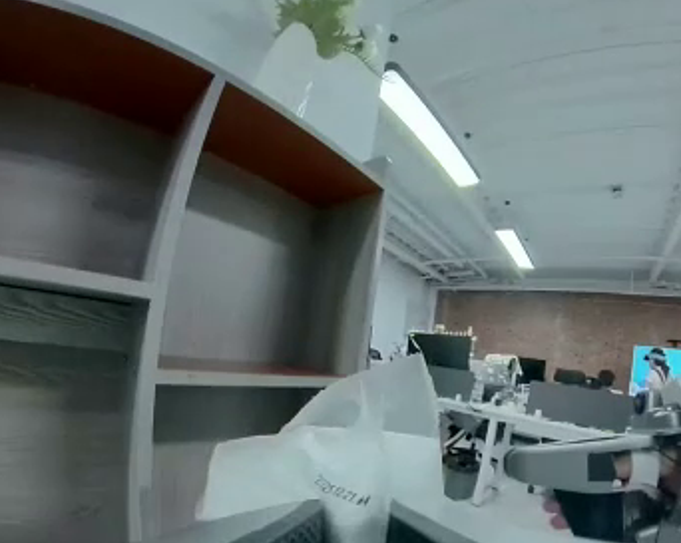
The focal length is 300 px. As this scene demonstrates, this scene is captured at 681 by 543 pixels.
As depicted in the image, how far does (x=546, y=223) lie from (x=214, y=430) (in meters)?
3.95

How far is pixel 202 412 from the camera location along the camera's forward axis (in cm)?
33.7

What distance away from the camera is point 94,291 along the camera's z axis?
193 millimetres

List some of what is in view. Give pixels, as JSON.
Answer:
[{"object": "pack", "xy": [317, 446]}]

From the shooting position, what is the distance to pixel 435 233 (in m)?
3.98

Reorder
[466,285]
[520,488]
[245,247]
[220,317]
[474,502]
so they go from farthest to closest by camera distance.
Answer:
[466,285] > [520,488] > [474,502] > [245,247] > [220,317]

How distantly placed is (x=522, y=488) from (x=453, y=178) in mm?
2709

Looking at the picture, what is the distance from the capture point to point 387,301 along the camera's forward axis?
4579mm

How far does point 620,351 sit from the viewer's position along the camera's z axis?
10.744ft

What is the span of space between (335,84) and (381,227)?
1.140 feet

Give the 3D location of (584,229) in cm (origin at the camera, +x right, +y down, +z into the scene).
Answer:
(281.4, -65.4, 305.9)

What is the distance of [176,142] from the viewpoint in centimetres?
30.8

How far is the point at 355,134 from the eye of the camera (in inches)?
23.80

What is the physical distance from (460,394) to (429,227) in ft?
7.68

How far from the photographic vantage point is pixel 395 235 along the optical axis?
4261 millimetres

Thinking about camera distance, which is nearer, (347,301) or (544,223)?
(347,301)

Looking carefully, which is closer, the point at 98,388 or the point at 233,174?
the point at 98,388

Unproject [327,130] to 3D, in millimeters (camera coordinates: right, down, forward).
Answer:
(-23, -256, 549)
